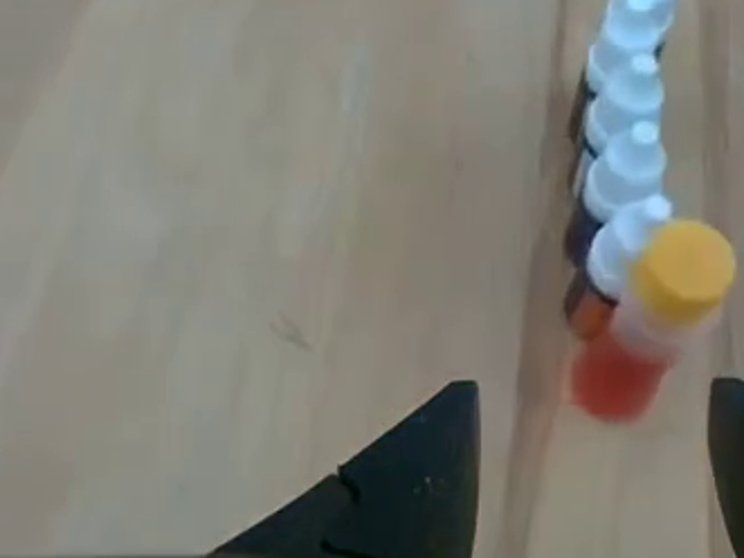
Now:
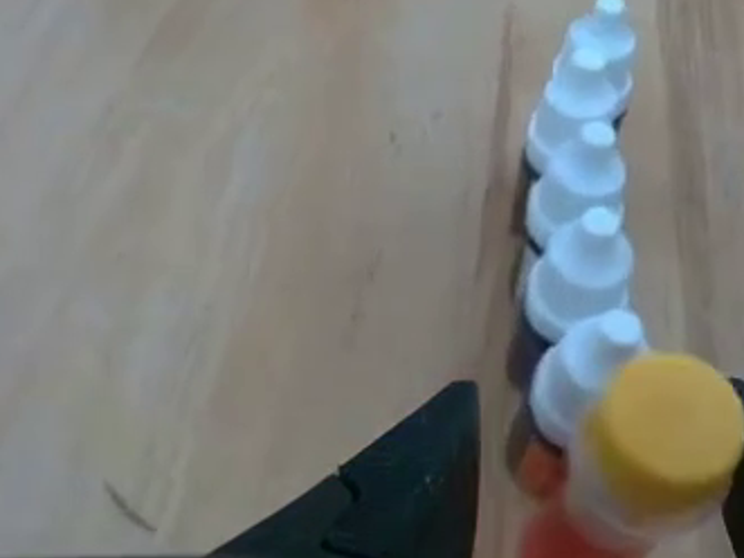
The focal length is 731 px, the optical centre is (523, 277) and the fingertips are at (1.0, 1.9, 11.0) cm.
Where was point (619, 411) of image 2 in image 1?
[654, 257]
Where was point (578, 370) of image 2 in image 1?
[625, 238]
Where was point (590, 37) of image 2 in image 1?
out of view
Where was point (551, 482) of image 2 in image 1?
[599, 323]
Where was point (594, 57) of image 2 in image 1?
[644, 0]
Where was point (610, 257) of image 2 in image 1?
[651, 159]
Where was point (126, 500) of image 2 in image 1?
[293, 325]
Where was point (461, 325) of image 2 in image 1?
[529, 213]
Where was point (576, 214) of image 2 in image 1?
[626, 127]
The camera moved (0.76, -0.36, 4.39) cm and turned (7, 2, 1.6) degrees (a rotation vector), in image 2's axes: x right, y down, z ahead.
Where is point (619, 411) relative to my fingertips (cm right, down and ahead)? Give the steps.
Match in image 1: (654, 257)
Lens distortion: small
Without the rotation = (654, 257) rotated by (-7, -2, -1.6) degrees = (629, 343)
Disparity in y = 343 - 411 = -68 px
Pixels from centre = 343 - 277 = 66 px
Depth = (focal length * move down - pixels from centre * move ahead) / disparity = (731 * (-0.36) - 66 * 4.39) / (-68) = (-263.16 - 289.74) / (-68) = -552.9 / (-68) = 8.1 cm
Right of the camera = (x - centre x) * depth / focal length = (619 - 523) * 8.1 / 731 = 1.1 cm
Down from the camera = (y - centre y) * depth / focal length = (411 - 277) * 8.1 / 731 = 1.5 cm
Offset = (right, down, depth) - fingertips = (1.1, 1.5, 8.1) - (1.0, 1.9, 11.0) = (0.1, -0.4, -2.9) cm
If I closed now, would that point be between the fingertips? maybe
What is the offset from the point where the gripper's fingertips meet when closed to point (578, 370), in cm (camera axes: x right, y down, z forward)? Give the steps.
Match in image 1: (625, 238)
Lens distortion: small
Without the rotation = (625, 238) rotated by (-7, -2, -1.6) degrees = (599, 325)
Disparity in y = 325 - 370 = -45 px
Pixels from centre = 325 - 277 = 48 px
Depth = (focal length * move down - pixels from centre * move ahead) / disparity = (731 * (-0.36) - 48 * 4.39) / (-45) = (-263.16 - 210.72) / (-45) = -473.88 / (-45) = 10.5 cm
Right of the camera = (x - centre x) * depth / focal length = (578 - 523) * 10.5 / 731 = 0.8 cm
Down from the camera = (y - centre y) * depth / focal length = (370 - 277) * 10.5 / 731 = 1.3 cm
Offset = (right, down, depth) - fingertips = (0.8, 1.3, 10.5) - (1.0, 1.9, 11.0) = (-0.2, -0.6, -0.5) cm
If I closed now, would that point be between the fingertips? yes
